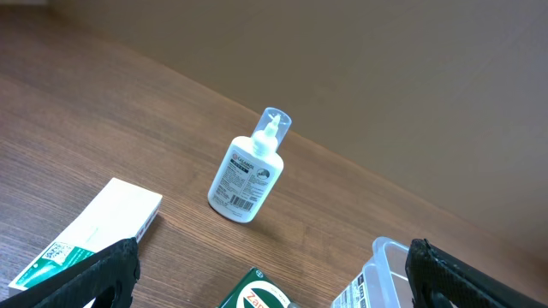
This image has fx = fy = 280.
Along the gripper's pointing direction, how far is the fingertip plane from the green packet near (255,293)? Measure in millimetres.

91 mm along the approach axis.

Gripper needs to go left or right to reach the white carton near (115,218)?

My answer: left.

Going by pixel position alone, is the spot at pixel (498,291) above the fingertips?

No.

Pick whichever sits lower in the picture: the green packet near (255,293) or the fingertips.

In the picture, the green packet near (255,293) appears lower than the fingertips.

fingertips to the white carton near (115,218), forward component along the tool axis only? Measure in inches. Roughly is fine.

5 in or so.

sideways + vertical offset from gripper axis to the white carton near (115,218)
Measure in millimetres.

It's 137 mm left and 81 mm down in the gripper's frame.

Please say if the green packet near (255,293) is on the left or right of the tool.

I'm going with left.

